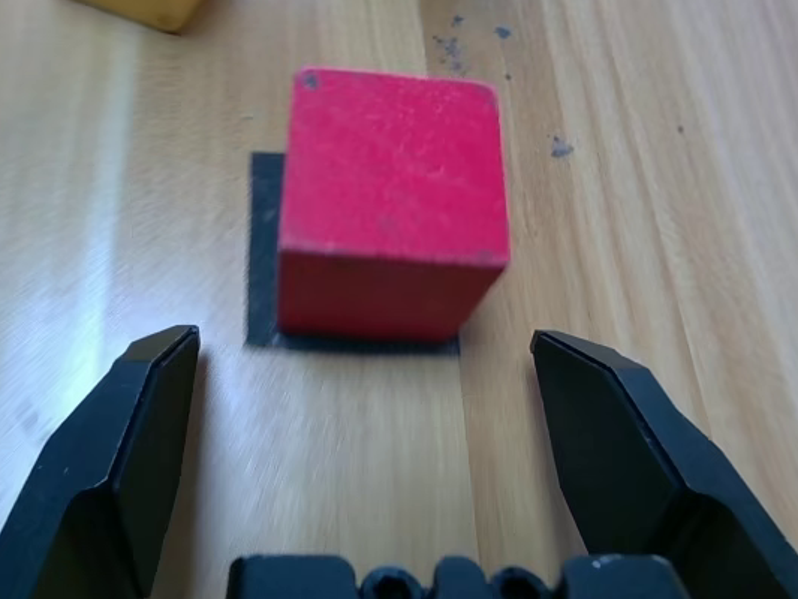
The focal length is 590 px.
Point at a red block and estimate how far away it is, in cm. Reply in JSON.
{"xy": [394, 202], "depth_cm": 10.7}
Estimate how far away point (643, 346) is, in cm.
14.3
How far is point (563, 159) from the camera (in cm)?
16.3
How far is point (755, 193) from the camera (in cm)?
16.4
